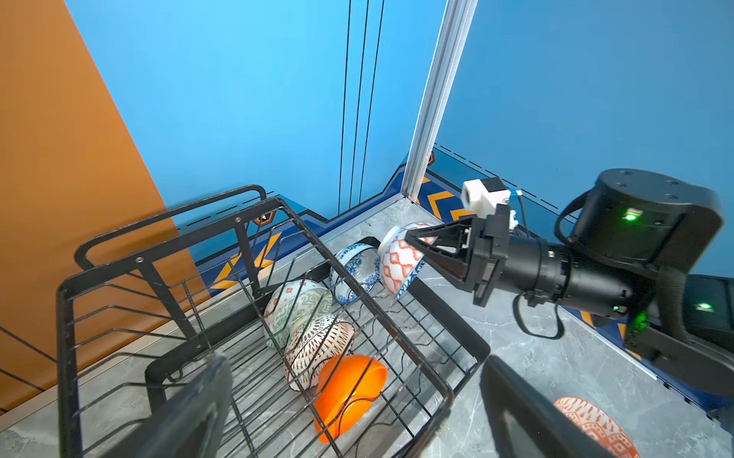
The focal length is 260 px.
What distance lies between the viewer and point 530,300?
10.02 inches

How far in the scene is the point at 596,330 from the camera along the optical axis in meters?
0.52

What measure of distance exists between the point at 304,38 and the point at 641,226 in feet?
1.38

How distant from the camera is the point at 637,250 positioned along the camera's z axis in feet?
0.65

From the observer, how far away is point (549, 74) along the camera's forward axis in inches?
18.43

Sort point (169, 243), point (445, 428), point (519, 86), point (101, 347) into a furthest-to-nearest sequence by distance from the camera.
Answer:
point (519, 86), point (101, 347), point (445, 428), point (169, 243)

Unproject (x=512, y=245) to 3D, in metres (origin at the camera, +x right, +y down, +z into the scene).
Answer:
(0.155, 0.019, 0.256)

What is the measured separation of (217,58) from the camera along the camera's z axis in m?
0.31

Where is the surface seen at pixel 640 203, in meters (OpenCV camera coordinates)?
(0.202, -0.014, 0.183)

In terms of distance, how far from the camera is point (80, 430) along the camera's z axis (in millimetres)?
163

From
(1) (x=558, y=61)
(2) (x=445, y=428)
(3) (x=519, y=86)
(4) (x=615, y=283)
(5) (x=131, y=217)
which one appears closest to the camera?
(4) (x=615, y=283)

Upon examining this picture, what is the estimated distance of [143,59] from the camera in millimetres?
269

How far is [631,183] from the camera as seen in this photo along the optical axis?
19.9 centimetres

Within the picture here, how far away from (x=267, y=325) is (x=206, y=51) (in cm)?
32.8

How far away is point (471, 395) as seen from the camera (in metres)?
0.41

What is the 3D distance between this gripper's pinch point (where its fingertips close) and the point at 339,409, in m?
0.30

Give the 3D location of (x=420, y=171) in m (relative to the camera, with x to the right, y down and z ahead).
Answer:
(0.181, -0.145, 0.750)

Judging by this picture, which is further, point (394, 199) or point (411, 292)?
point (394, 199)

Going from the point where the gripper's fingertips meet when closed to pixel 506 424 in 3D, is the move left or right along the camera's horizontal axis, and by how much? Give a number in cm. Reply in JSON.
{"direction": "right", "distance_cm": 4.9}

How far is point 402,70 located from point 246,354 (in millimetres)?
581

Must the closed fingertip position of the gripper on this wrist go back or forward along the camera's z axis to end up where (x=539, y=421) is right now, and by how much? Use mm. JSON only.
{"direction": "back", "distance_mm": 26}

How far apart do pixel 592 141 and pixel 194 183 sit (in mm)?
668

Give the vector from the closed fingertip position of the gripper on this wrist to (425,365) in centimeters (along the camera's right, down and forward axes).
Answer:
(5.3, 5.0, 10.3)

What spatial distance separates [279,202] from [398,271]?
16.4 centimetres

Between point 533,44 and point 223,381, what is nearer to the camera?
point 223,381

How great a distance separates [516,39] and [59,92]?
664 millimetres

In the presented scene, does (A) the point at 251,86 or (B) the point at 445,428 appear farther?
(B) the point at 445,428
